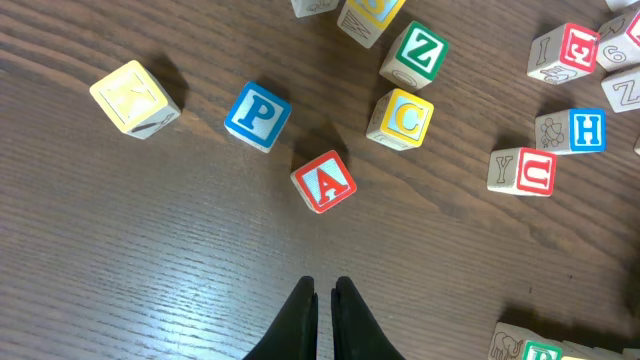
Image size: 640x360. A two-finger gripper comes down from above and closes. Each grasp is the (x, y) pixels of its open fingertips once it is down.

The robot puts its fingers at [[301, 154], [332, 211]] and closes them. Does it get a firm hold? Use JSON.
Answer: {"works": true}

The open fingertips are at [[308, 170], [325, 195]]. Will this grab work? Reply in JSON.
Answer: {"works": false, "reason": "too_narrow"}

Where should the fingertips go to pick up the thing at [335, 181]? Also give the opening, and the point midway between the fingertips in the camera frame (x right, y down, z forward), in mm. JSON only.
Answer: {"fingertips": [[285, 203], [351, 161]], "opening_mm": 53, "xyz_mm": [-2, 1, 219]}

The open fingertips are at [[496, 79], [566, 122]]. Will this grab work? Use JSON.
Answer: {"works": false, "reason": "misses"}

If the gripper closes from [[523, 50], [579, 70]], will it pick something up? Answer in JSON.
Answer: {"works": true}

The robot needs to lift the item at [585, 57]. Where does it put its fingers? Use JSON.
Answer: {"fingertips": [[516, 39], [582, 85]]}

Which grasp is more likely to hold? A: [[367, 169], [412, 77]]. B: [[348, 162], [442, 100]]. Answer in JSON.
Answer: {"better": "B", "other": "blocked"}

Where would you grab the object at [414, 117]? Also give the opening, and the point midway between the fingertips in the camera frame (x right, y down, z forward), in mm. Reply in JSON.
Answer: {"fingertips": [[348, 100], [434, 148]], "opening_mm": 71, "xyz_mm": [49, -39, 229]}

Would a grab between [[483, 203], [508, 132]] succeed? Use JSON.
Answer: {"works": true}

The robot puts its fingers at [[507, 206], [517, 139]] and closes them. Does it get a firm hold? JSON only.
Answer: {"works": true}

